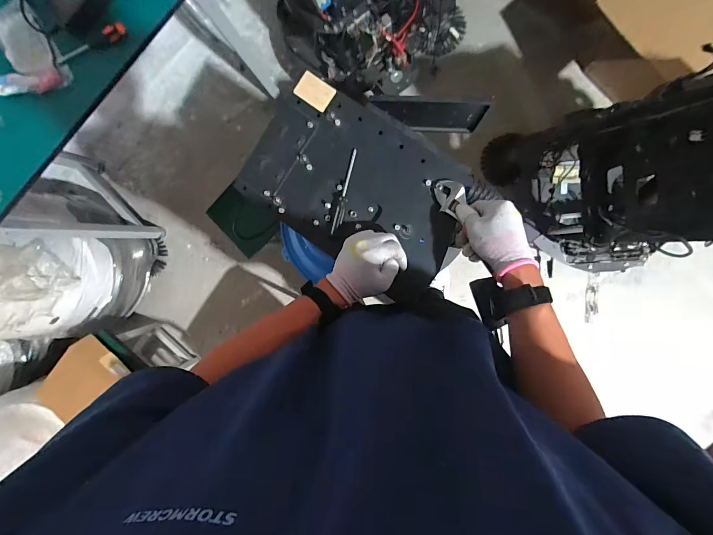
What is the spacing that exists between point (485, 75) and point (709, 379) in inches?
59.78

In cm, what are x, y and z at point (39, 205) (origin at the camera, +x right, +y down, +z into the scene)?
(-116.5, -22.9, 121.1)

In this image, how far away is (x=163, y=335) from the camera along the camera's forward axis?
151.0 centimetres

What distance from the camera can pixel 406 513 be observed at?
284mm

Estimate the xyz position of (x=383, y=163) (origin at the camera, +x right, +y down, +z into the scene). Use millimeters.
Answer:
(43, -165, 525)

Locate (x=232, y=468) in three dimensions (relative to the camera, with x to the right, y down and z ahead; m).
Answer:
(-0.097, 0.158, 0.258)

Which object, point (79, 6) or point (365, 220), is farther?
point (79, 6)

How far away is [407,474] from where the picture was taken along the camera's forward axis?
29.9 centimetres

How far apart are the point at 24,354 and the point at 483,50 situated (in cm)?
241.1

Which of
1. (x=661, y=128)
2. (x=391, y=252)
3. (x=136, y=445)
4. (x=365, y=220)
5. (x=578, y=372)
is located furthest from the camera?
(x=661, y=128)

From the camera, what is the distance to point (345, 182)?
52.9 cm

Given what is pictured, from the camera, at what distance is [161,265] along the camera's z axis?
5.122ft

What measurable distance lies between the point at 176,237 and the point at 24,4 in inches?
37.62

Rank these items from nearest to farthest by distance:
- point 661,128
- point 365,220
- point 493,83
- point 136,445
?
1. point 136,445
2. point 365,220
3. point 661,128
4. point 493,83

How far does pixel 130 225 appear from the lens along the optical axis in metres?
1.44

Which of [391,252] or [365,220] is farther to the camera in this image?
[365,220]

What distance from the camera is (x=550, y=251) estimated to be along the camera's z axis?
1.20 m

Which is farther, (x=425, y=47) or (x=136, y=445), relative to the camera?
(x=425, y=47)

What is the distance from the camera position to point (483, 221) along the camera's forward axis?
438mm

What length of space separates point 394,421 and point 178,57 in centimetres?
182.6

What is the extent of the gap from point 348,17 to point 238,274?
1.10 m

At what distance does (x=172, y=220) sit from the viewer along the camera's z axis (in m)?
1.59

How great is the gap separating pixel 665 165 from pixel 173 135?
180.3 cm
